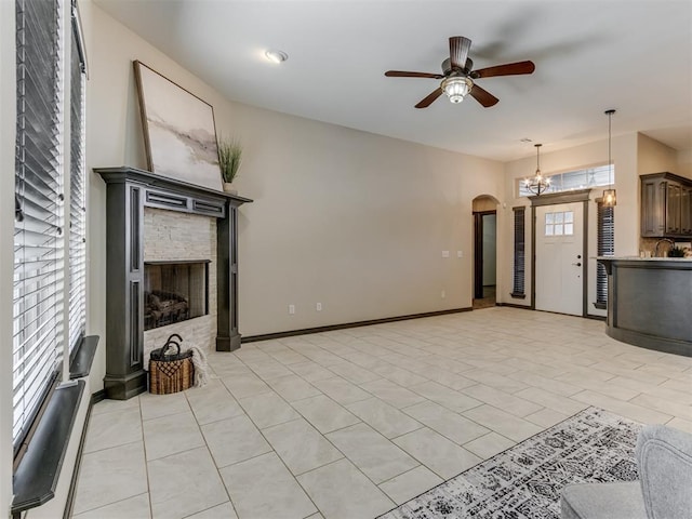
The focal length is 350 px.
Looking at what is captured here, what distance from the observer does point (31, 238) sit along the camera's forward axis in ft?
3.97

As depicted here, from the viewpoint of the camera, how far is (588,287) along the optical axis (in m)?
6.51

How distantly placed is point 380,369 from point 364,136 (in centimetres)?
379

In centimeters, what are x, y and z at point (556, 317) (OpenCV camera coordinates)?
(392, 108, 661)

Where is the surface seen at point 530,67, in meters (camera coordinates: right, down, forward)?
(1.52, -1.58, 2.92)

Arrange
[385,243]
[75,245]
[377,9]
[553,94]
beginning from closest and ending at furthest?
[75,245] < [377,9] < [553,94] < [385,243]

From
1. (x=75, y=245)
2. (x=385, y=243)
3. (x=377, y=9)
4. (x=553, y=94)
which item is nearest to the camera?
(x=75, y=245)

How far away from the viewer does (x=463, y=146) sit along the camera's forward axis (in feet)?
21.7

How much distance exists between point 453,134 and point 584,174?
2787 millimetres

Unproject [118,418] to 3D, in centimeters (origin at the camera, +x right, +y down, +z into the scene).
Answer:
(-164, 115, 256)

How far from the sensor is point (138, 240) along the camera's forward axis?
3.06m

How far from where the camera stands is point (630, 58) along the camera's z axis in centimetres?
358

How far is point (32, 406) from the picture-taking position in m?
1.20

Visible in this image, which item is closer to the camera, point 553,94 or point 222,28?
point 222,28

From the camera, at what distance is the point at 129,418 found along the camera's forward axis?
8.38 feet

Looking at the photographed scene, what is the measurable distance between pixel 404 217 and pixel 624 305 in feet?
11.2

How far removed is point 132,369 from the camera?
9.81ft

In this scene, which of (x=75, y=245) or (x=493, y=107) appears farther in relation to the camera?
(x=493, y=107)

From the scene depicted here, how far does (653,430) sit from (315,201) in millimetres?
4843

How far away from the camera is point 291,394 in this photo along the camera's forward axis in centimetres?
300

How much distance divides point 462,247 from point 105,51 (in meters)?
6.25

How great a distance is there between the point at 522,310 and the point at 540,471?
5.98m

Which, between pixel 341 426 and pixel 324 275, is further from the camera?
pixel 324 275
